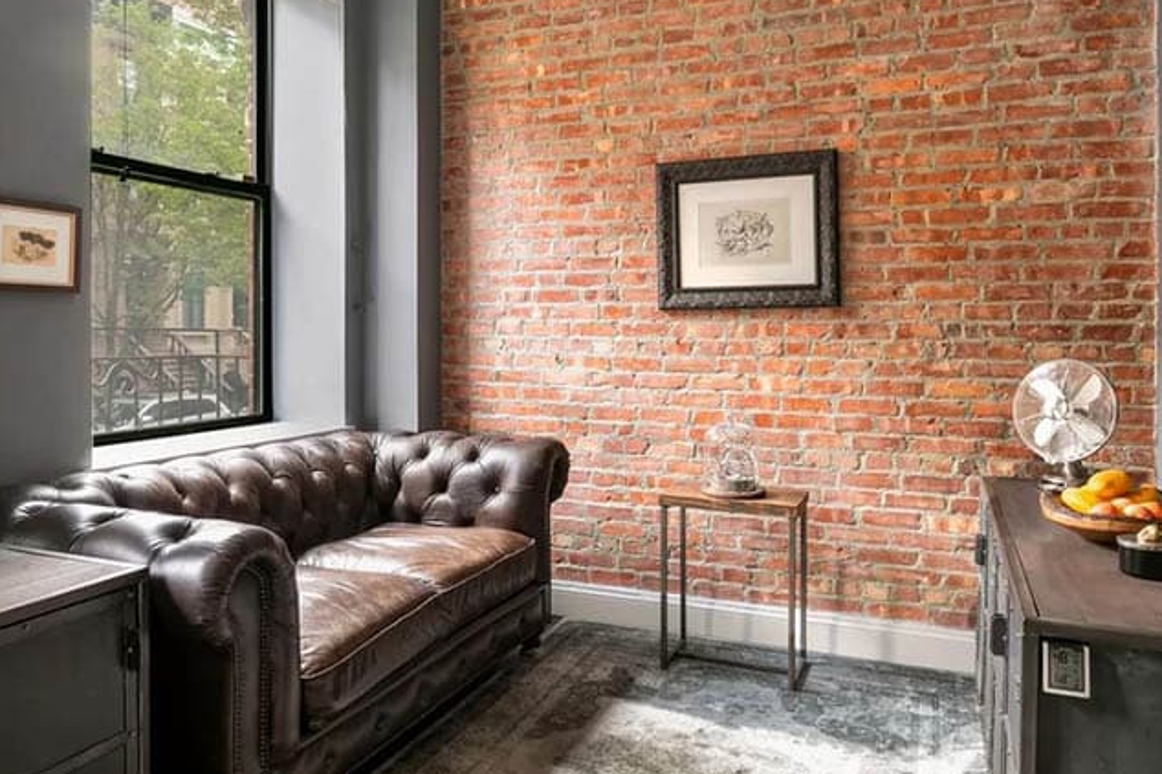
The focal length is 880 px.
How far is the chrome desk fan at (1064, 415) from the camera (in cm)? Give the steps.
Opposite edges: (1064, 358), (1064, 486)
Actual size ≈ 37.0 cm
Size in pixels = 486 − 358 = 128 px
Distance = focal length × actual size ÷ size in pixels = 880 × 37.0 ÷ 128 = 254.4 cm
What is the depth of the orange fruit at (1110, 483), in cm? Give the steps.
Opposite edges: (1083, 487), (1130, 477)
Actual size ≈ 11.8 cm
Size in pixels = √((1130 − 1083)² + (487 − 477)²) = 48 px
Distance = focal length × actual size ÷ size in pixels = 880 × 11.8 ÷ 48 = 216.3 cm
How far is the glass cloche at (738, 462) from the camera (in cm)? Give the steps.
Opposite edges: (734, 417), (734, 498)
Actual size ≈ 30.4 cm
Size in pixels = 498 − 417 = 81 px
Distance = focal length × actual size ÷ size in pixels = 880 × 30.4 ÷ 81 = 330.3 cm
